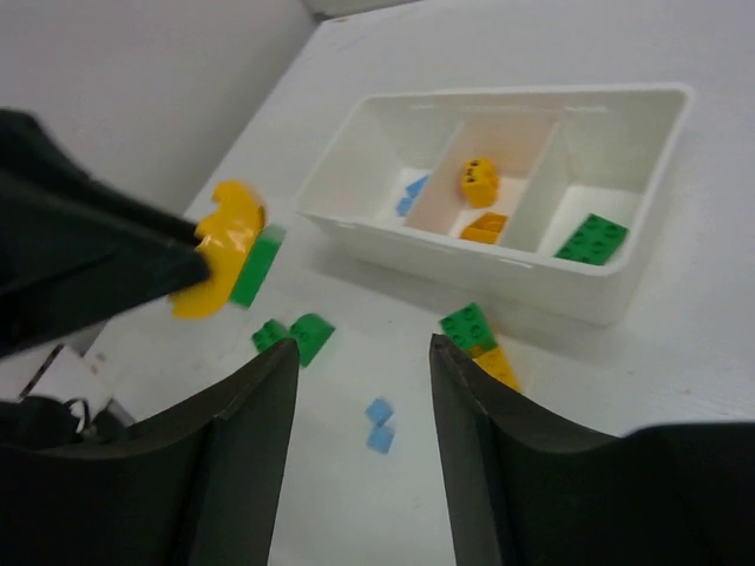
- To center the gripper on the green brick at (598, 236), go left or right?
(A) left
(B) right
- B
- distance gripper fingertips→the yellow brick at (493, 362)?
(A) 20.5 centimeters
(B) 36.1 centimeters
- A
- Are the gripper fingertips closer than 57 centimeters to the blue brick at (379, 412)?
(A) Yes
(B) No
- A
